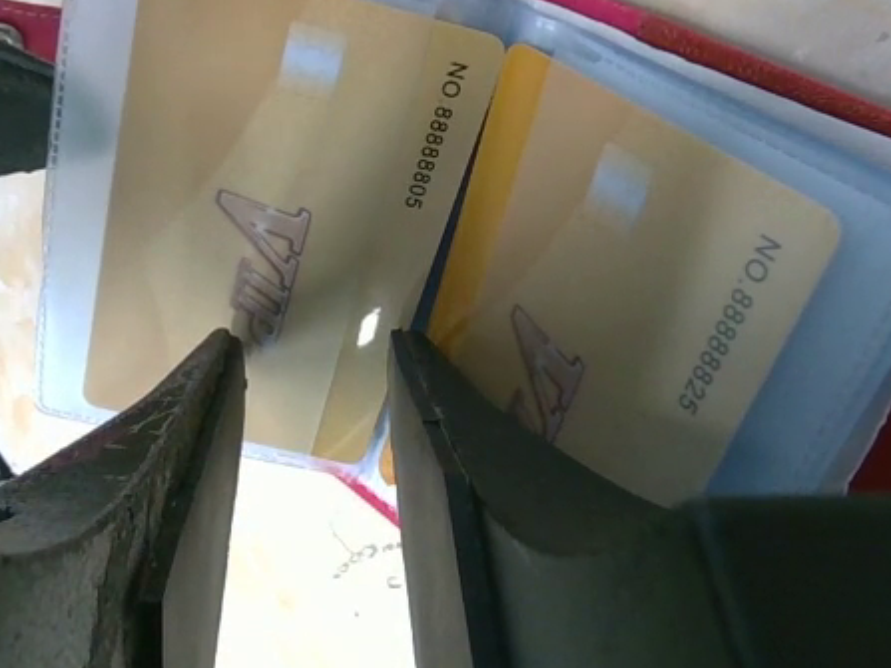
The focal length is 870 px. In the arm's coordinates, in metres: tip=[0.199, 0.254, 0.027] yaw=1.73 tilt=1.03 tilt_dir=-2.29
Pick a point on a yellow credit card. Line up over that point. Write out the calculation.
Yellow credit card: pixel (638, 256)
Going straight down, the gripper lands at: (320, 345)
Offset right in the image ≈ 0.054 m
Offset up in the image ≈ 0.023 m
Image right, in the arm's axes = (cos(yaw), sin(yaw)) = (cos(1.73), sin(1.73)) = (-0.159, 0.987)
Image up, in the arm's axes = (-sin(yaw), cos(yaw)) = (-0.987, -0.159)
Move = offset right × image right + offset up × image up = 0.054 × (-0.159, 0.987) + 0.023 × (-0.987, -0.159) = (-0.031, 0.050) m
Target = tip + move = (0.199, 0.254) + (-0.031, 0.050) = (0.168, 0.304) m
Distance to move = √((-0.031)² + 0.050²) = 0.059 m
Lined up before the move (within 0.02 m)? 0.059 ≥ 0.02, so no
